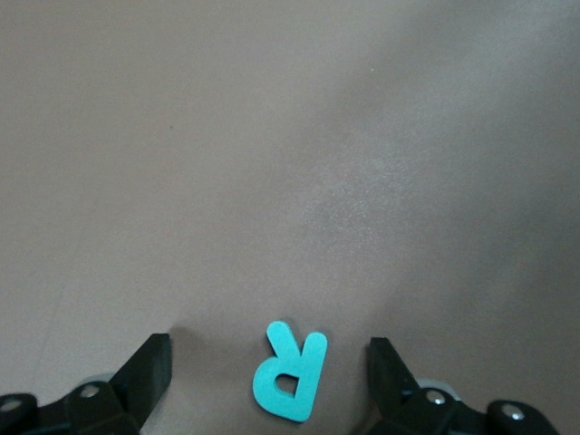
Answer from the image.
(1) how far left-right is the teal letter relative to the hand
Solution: 0.6 inches to the right, approximately.
